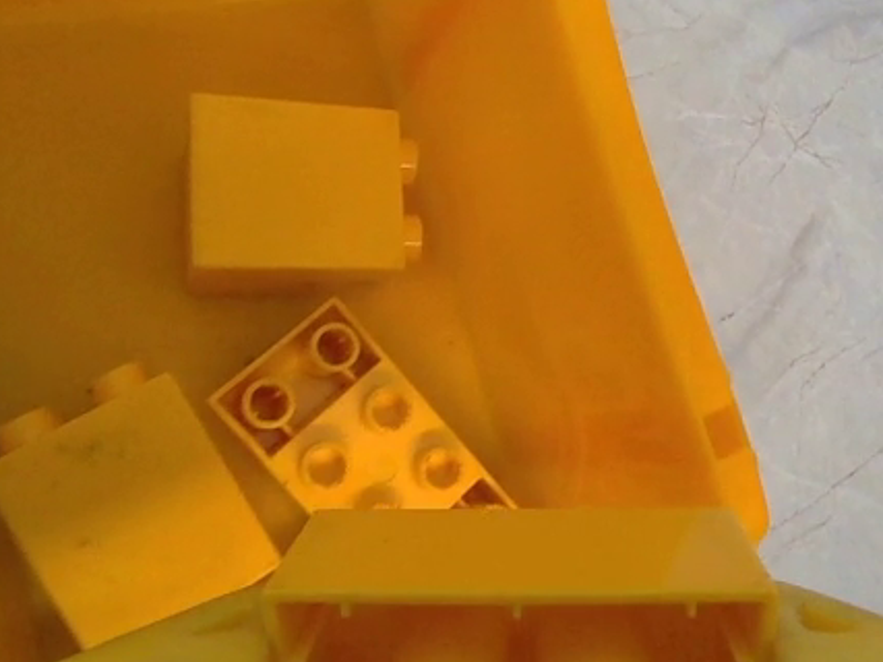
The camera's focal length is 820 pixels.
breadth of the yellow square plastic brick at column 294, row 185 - 3.8 cm.
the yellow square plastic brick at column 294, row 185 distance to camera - 14.8 cm.
